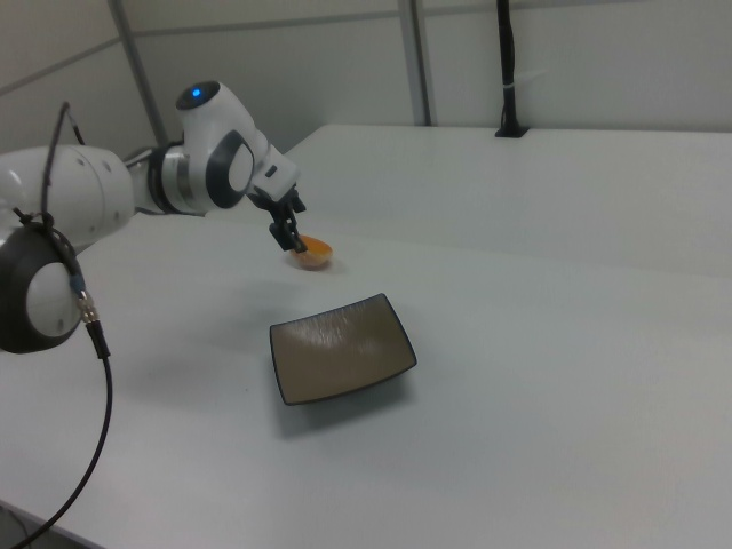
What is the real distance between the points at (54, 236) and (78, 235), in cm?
7.0
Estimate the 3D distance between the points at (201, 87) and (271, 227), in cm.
25.4
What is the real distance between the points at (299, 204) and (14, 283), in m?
0.70
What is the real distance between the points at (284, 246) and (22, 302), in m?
0.59
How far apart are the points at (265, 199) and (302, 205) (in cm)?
15.0
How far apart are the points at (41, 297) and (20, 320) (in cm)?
2.6
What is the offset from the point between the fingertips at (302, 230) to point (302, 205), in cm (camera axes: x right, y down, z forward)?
-0.1, -4.7, 1.0
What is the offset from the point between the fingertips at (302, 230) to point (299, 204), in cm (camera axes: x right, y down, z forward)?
-0.7, -4.8, 0.7
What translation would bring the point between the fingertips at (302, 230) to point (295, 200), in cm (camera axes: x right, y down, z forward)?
-1.2, -5.4, -0.1
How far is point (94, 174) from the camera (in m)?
0.74
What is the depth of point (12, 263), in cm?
60.8
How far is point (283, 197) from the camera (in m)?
1.14
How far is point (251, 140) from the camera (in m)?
1.03
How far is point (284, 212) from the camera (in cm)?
116.0
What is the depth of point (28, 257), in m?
0.62
